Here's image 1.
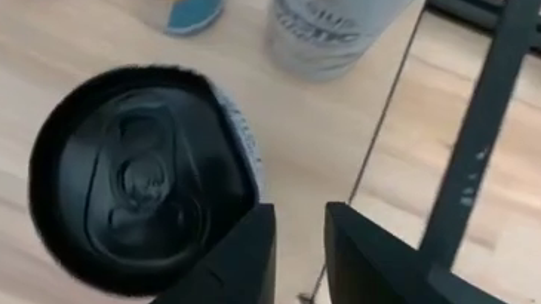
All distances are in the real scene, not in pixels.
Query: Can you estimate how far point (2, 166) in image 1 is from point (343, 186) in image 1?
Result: roughly 191 mm
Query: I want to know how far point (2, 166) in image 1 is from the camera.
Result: roughly 261 mm
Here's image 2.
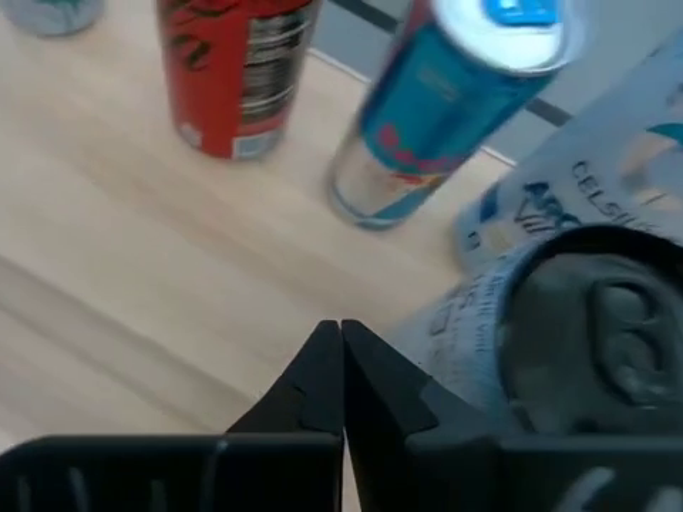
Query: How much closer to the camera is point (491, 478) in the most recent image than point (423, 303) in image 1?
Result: 23 mm
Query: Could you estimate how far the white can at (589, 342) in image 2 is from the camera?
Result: roughly 108 mm
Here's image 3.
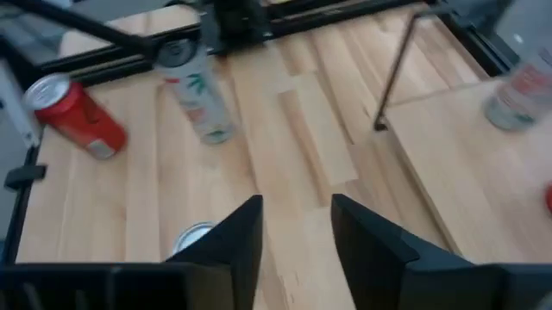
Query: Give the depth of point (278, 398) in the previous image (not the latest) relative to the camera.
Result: roughly 67 mm
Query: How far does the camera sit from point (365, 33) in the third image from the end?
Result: roughly 192 mm
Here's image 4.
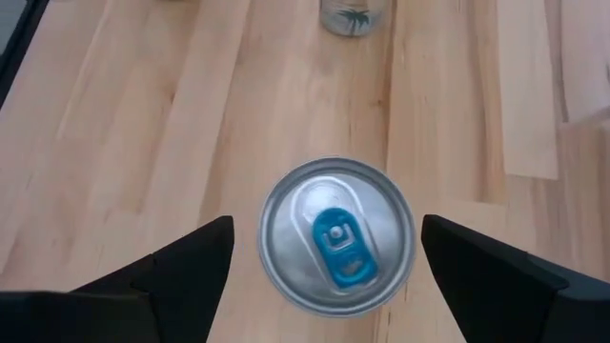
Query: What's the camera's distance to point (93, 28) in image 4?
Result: roughly 292 mm
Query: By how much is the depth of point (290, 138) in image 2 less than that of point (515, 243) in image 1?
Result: 57 mm
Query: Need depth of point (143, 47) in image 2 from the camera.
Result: roughly 261 mm
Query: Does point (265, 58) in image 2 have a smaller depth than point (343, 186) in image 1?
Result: yes
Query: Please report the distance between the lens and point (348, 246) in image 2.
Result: roughly 255 mm
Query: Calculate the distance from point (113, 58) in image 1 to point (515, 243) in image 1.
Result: roughly 283 mm
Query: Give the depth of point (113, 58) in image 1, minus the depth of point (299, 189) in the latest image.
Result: 166 mm
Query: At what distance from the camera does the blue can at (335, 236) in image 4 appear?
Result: roughly 99 mm
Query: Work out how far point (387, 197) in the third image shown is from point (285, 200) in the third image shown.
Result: roughly 132 mm
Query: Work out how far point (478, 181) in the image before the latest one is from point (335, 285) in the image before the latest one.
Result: roughly 200 mm
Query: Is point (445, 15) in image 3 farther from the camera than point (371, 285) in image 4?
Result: yes
